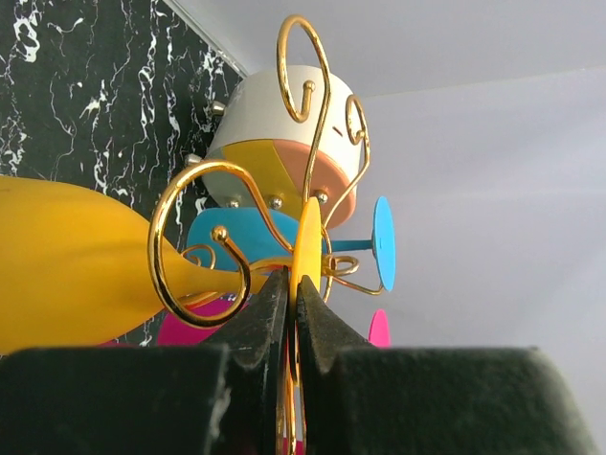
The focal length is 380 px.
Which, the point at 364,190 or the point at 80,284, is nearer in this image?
the point at 80,284

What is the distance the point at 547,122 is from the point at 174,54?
2.198 feet

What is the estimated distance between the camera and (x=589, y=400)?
593 millimetres

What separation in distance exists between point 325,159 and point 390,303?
37.3cm

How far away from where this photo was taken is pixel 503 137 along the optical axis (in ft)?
2.387

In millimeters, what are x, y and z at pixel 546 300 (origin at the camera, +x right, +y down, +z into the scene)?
(416, 124, 641)

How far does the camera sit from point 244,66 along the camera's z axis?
759mm

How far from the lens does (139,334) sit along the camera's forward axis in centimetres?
49.9

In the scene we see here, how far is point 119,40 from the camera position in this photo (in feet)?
1.567

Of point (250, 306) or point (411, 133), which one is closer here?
point (250, 306)

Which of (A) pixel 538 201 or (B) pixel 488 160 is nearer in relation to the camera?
(A) pixel 538 201

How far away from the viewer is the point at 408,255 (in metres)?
0.754

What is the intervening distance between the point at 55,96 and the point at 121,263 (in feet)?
1.164

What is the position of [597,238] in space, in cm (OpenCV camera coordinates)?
(49.4, 1.9, 62.9)

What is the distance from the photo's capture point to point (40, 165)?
1.254ft

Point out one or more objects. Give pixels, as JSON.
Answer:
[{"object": "wine glass rack", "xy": [156, 249]}, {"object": "bowl", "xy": [282, 113]}]

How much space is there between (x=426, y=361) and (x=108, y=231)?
0.478ft

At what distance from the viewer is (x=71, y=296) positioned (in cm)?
13.9
